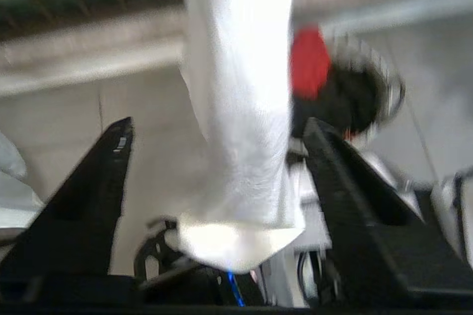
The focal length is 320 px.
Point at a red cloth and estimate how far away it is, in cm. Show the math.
Pixel: (308, 51)
Endpoints: (310, 27), (310, 98)
Span in pixels = 98 - 27 = 71 px
True span ≈ 19.9 cm
Distance from the camera = focal length · true span / span in pixels = 320 · 19.9 / 71 = 89.7 cm
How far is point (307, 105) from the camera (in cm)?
91.0
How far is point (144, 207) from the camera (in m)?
1.20
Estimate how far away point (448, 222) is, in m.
0.30
